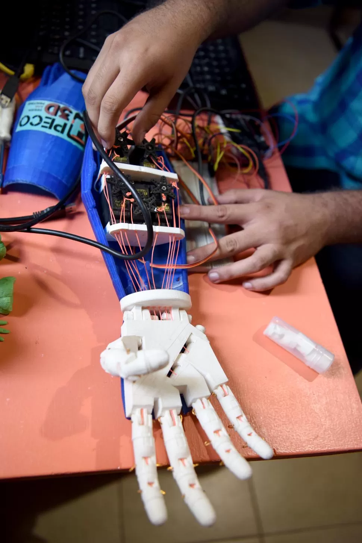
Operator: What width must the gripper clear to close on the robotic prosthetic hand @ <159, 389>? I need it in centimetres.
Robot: Approximately 8.1 centimetres.
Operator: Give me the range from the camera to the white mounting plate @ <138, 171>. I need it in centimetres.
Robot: Approximately 43.0 centimetres.
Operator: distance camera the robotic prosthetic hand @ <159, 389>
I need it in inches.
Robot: Approximately 13.6 inches.
